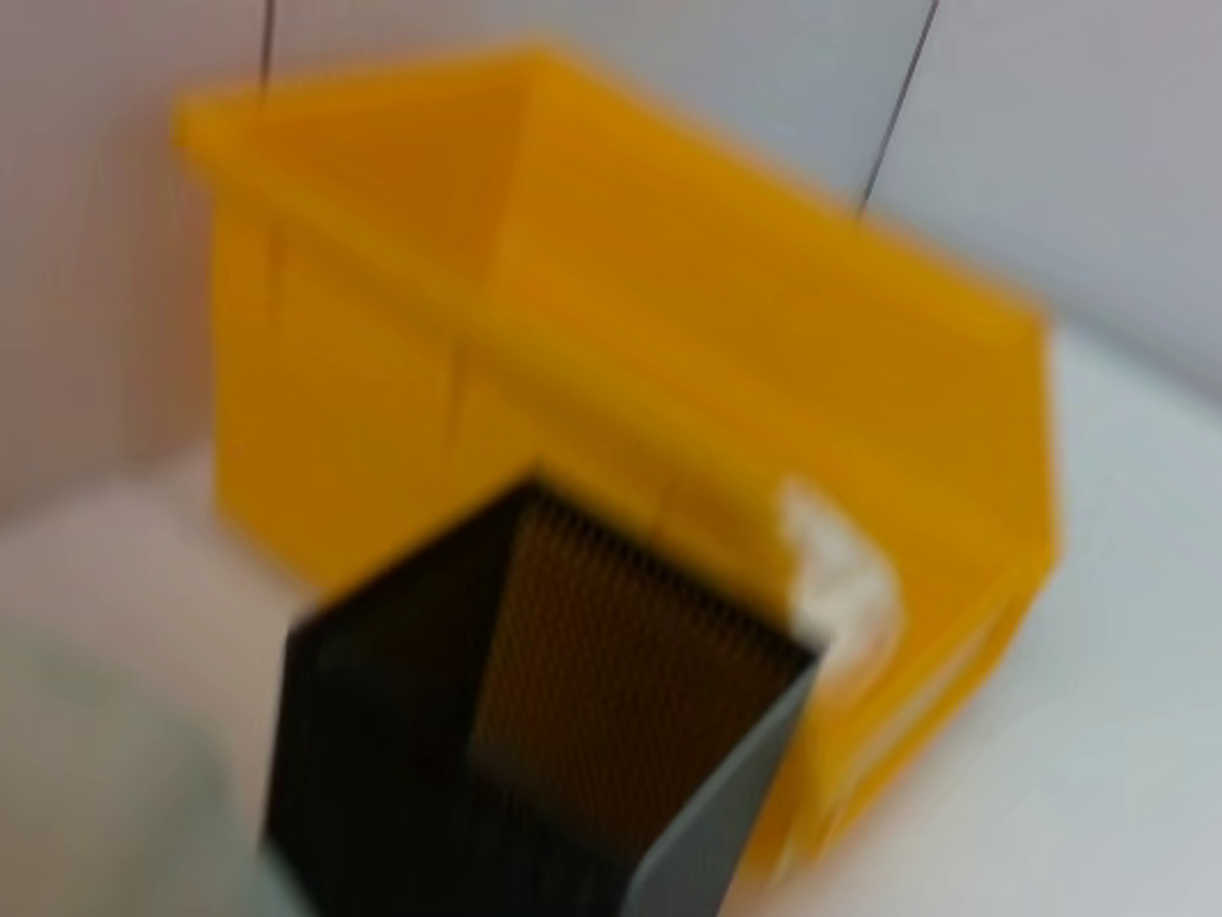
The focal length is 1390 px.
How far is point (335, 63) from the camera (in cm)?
38.6
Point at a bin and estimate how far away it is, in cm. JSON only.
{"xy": [461, 338], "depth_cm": 31.6}
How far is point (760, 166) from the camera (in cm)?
40.1
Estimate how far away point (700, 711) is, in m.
0.273
